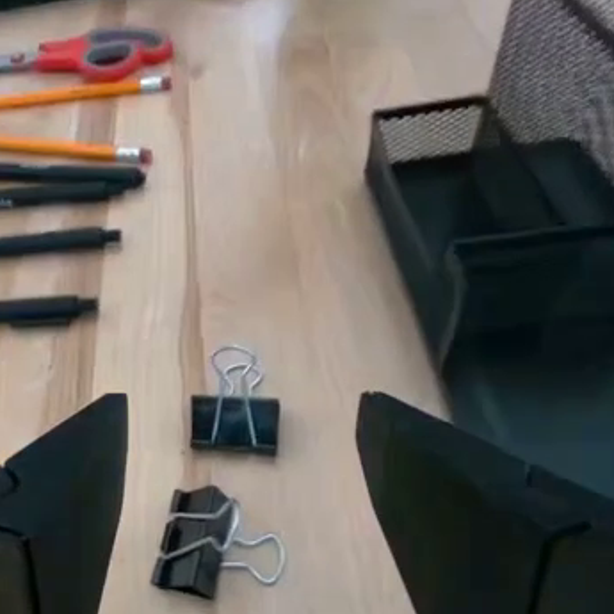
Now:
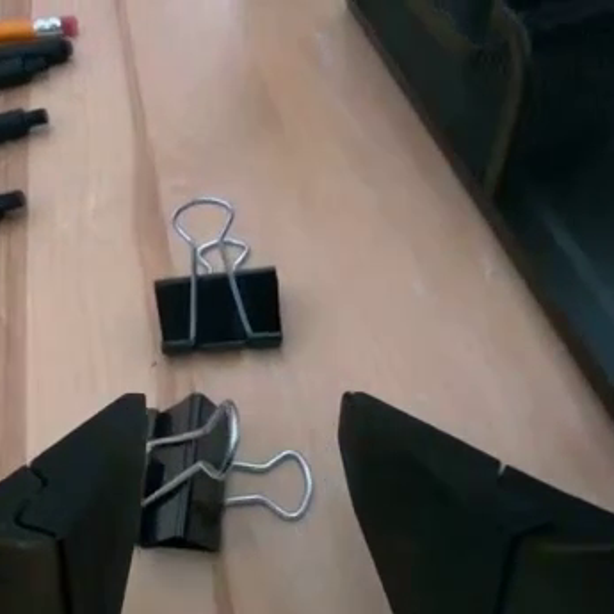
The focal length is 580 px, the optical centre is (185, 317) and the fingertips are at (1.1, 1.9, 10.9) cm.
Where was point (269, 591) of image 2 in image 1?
out of view
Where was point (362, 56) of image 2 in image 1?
[369, 226]
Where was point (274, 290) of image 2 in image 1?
[276, 417]
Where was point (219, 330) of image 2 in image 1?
[233, 437]
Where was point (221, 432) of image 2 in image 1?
[227, 517]
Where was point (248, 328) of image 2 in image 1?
[254, 440]
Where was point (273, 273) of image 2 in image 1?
[277, 403]
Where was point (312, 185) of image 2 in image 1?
[316, 333]
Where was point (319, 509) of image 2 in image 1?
[287, 579]
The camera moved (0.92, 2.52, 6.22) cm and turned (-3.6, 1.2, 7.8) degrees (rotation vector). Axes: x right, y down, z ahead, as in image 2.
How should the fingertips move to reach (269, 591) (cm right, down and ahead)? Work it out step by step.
Match in image 1: out of view, so can't triangulate
Depth ≈ 12.4 cm
Right of the camera = (x − centre x) × depth / focal length = (269 − 185) × 12.4 / 580 = 1.8 cm
Down from the camera = (y − centre y) × depth / focal length = (591 − 317) × 12.4 / 580 = 5.9 cm
Offset = (right, down, depth) − fingertips = (1.8, 5.9, 12.4) − (1.1, 1.9, 10.9) = (0.7, 4.0, 1.5) cm
Between the fingers? no
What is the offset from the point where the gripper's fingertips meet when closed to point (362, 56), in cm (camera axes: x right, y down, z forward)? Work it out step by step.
Match in image 1: (369, 226)
Lens distortion: small
Without the rotation = (369, 226) rotated by (3.6, -1.2, -7.8) degrees = (341, 165)
Disparity in y = 165 − 56 = 109 px
Pixels from centre = 165 − 317 = -152 px
Depth = (focal length × move down − pixels from centre × move ahead) / disparity = (580 × 2.52 − (-152) × 6.22) / 109 = (1461.6 − (-945.44)) / 109 = 2407.04 / 109 = 22.1 cm
Right of the camera = (x − centre x) × depth / focal length = (362 − 185) × 22.1 / 580 = 6.7 cm
Down from the camera = (y − centre y) × depth / focal length = (56 − 317) × 22.1 / 580 = -9.9 cm
Offset = (right, down, depth) − fingertips = (6.7, -9.9, 22.1) − (1.1, 1.9, 10.9) = (5.6, -11.8, 11.2) cm
Between the fingers? no
